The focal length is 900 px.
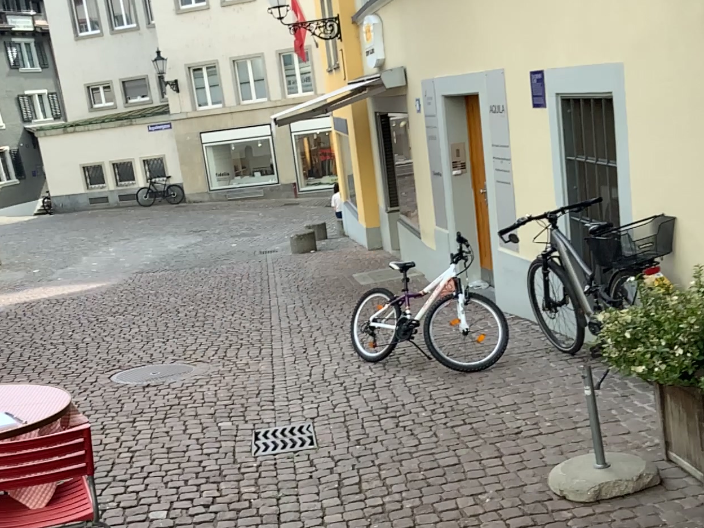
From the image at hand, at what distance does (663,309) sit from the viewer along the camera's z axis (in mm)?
4064

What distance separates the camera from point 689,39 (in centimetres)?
467

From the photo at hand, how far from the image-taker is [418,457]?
4644 mm

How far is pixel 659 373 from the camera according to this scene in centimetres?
386

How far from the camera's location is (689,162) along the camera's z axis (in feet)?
15.8

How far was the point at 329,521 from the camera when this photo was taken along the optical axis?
13.0 ft
